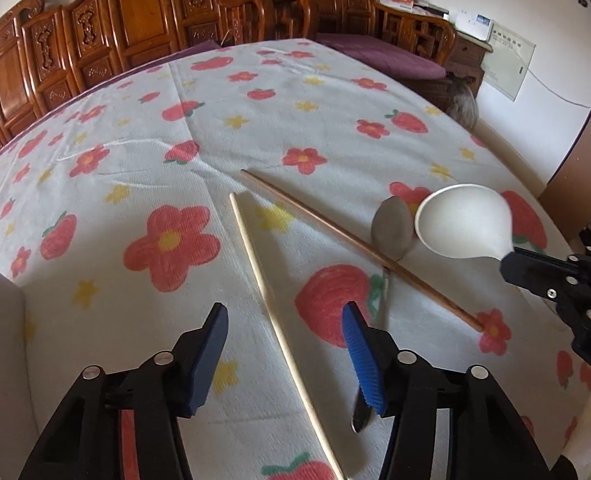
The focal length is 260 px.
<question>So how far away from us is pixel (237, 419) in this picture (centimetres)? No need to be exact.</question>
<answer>Estimated at 10 centimetres.</answer>
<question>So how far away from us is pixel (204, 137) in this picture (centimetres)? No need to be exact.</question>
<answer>Estimated at 23 centimetres.</answer>
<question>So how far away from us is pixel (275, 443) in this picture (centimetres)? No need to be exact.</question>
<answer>Estimated at 10 centimetres.</answer>
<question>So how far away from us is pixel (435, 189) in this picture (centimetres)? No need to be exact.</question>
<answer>Estimated at 20 centimetres.</answer>
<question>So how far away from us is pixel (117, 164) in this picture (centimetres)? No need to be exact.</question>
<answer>Estimated at 21 centimetres.</answer>
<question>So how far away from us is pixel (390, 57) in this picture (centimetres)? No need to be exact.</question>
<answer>Estimated at 69 centimetres.</answer>
